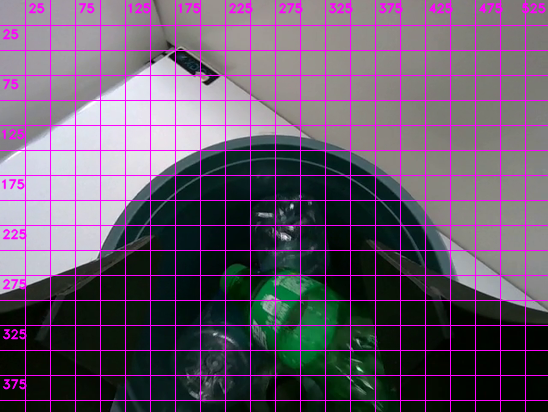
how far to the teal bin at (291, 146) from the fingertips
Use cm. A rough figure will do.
12
